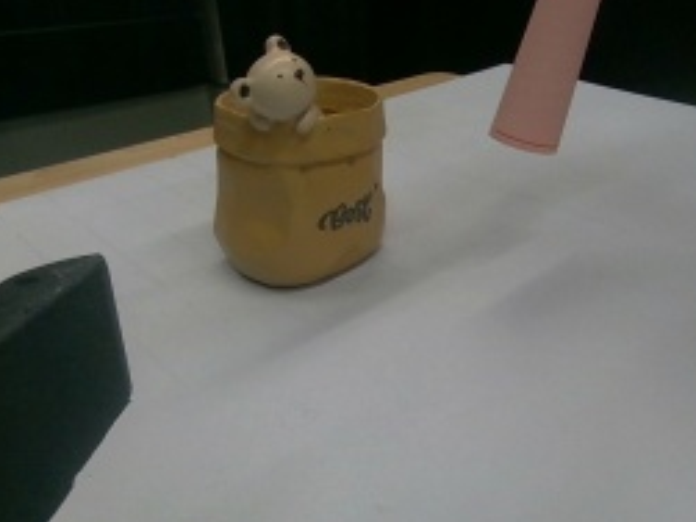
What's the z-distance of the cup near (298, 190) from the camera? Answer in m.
It's about 0.257 m away.
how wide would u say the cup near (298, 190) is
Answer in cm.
About 7.3 cm.
